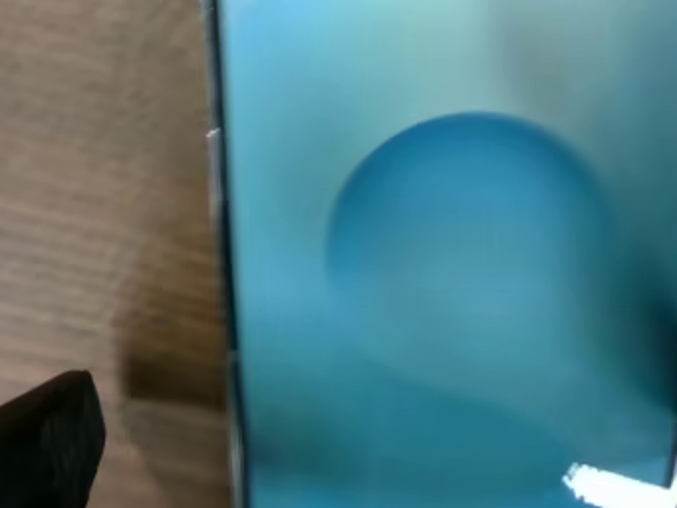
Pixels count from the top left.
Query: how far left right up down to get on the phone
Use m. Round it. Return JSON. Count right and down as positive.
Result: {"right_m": 0.01, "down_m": -0.05}
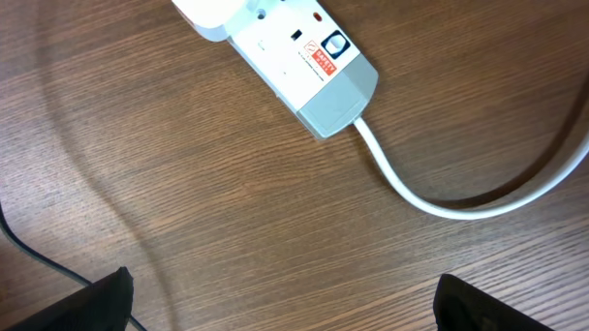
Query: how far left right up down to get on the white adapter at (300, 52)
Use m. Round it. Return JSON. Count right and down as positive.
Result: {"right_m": 0.01, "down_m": -0.06}
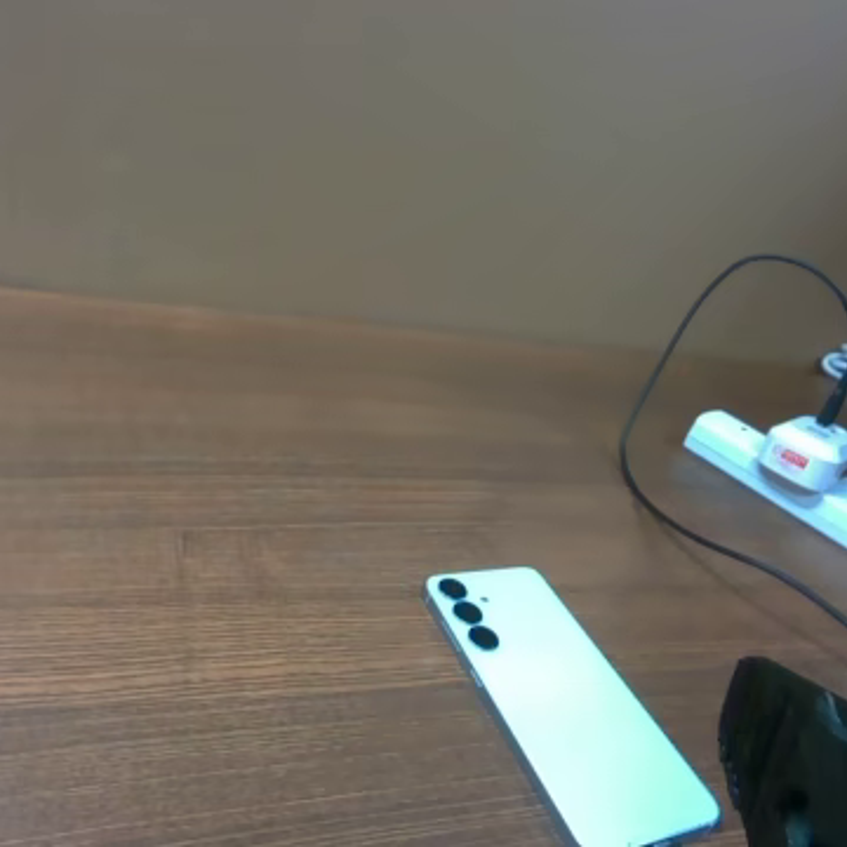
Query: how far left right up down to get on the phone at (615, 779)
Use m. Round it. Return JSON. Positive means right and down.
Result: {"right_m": 0.10, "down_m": 0.19}
